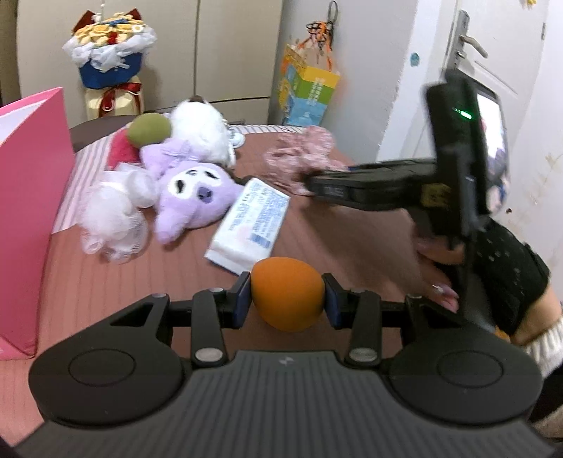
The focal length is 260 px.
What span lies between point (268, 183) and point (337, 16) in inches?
27.71

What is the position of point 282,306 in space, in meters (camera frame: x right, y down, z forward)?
(-0.001, 0.043, 0.121)

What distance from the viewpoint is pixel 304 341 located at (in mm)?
156

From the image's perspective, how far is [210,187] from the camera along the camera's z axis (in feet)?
0.723

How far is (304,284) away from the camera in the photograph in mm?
123

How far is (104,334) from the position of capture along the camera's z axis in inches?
2.28

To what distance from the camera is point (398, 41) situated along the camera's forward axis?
1.582ft

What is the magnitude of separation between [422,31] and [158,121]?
60.5 centimetres

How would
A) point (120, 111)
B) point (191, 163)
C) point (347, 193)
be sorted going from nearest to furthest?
point (347, 193) < point (191, 163) < point (120, 111)

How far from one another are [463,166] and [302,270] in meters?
0.098

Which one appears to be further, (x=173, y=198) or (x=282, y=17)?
(x=282, y=17)

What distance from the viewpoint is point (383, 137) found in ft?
2.029

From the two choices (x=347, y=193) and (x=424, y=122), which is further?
(x=424, y=122)

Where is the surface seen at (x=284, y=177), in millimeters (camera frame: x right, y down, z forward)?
(1, -41, 268)

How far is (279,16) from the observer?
85.3cm

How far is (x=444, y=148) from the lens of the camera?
0.363 ft

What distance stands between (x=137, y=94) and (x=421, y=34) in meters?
0.785

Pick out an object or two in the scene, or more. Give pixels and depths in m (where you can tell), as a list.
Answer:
- white tissue pack (250, 226): 0.198 m
- white plush (201, 130): 0.253 m
- green sponge egg (148, 129): 0.226 m
- white mesh pouf (113, 218)
- brown table (106, 282): 0.161 m
- pink floral fabric (303, 155): 0.267 m
